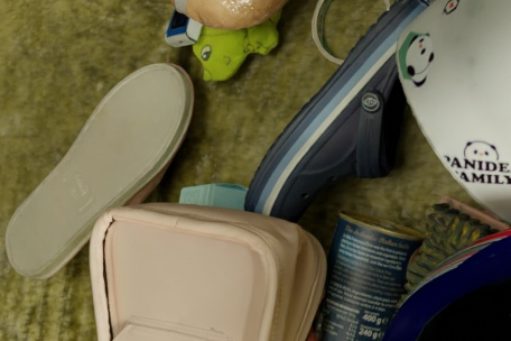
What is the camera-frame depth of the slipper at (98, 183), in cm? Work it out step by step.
Edges: (183, 69), (23, 276)
Physical span parallel to the image plane: about 26.7 cm
Span in pixels = sqrt((183 - 23)^2 + (276 - 69)^2) = 262 px
Focal length: about 1030 px
Depth = focal length * physical span / span in pixels = 1030 * 26.7 / 262 = 105.0 cm
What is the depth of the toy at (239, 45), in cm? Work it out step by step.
Edges: (193, 52), (279, 35)
Physical span parallel to the image plane: about 8.7 cm
Span in pixels = sqrt((279 - 193)^2 + (52 - 35)^2) = 88 px
Depth = focal length * physical span / span in pixels = 1030 * 8.7 / 88 = 101.8 cm
